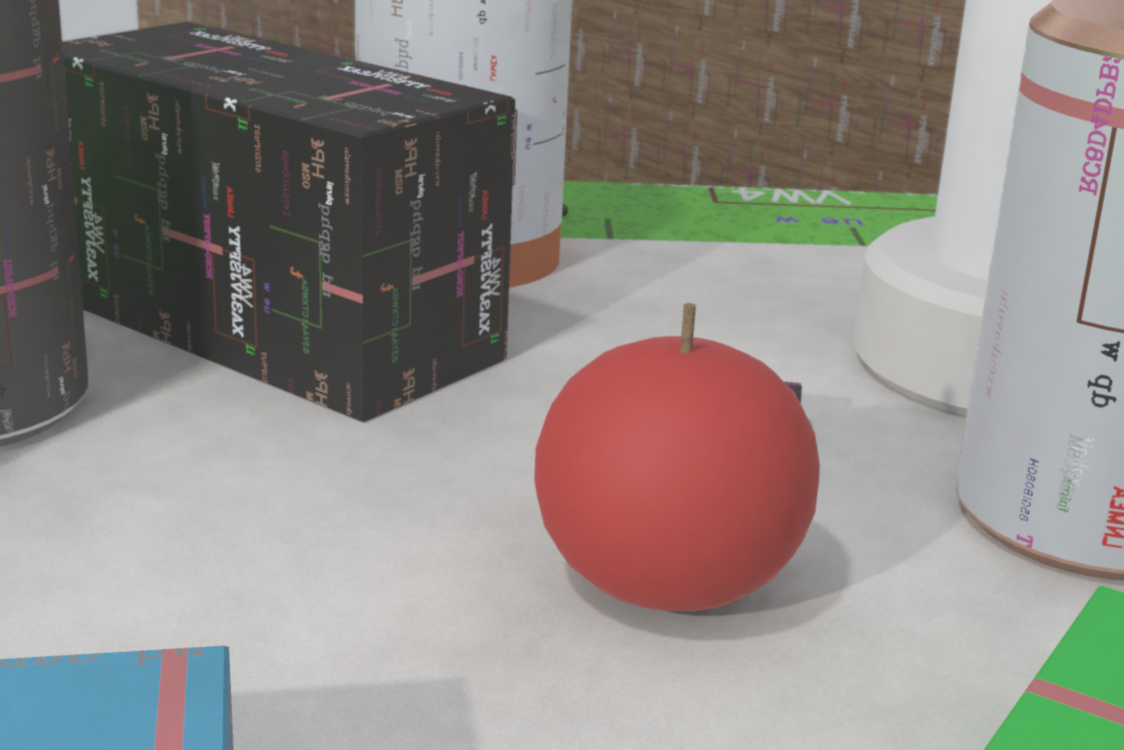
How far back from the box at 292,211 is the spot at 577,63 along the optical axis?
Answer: 332 cm
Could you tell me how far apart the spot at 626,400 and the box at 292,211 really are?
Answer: 13 cm
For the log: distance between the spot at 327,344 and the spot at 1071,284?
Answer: 19 cm
